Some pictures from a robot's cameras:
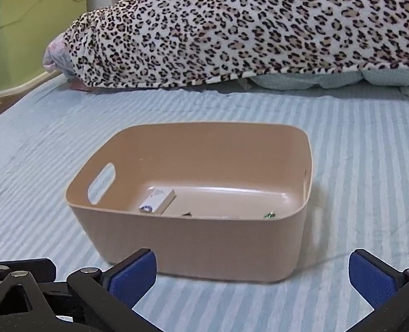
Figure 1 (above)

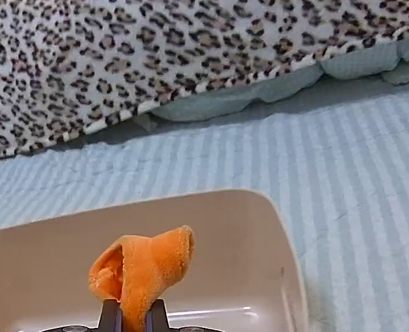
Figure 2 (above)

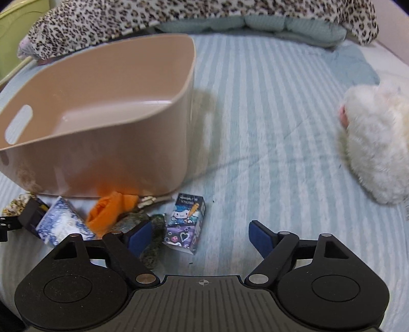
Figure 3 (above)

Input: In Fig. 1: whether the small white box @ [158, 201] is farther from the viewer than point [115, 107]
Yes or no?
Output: no
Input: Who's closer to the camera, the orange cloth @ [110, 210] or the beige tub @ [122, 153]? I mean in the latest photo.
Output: the beige tub
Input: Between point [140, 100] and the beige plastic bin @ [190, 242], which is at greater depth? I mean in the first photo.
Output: point [140, 100]
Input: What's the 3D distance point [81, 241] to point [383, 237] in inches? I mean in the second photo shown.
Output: about 11 in
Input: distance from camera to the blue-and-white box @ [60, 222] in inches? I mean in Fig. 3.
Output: about 6 in
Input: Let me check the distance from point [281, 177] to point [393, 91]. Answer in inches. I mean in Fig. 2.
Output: about 11 in
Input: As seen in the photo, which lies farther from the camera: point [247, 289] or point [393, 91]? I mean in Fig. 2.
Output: point [393, 91]
